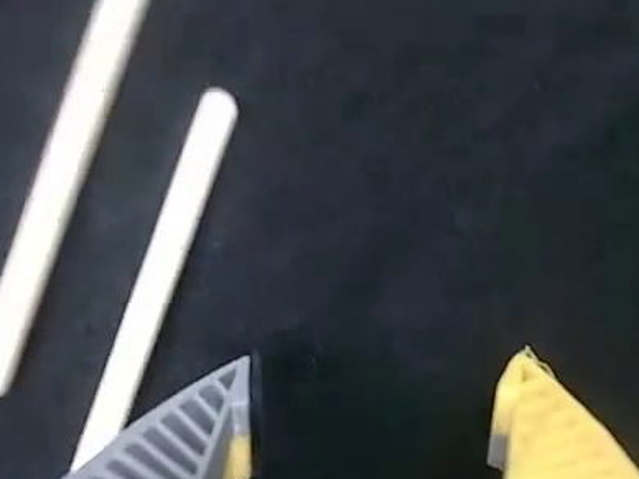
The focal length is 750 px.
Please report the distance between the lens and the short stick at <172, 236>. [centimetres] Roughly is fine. 12 centimetres.
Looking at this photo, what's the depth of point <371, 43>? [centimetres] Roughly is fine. 13 centimetres.
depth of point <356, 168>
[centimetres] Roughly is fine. 13 centimetres.
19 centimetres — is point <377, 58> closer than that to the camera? Yes.
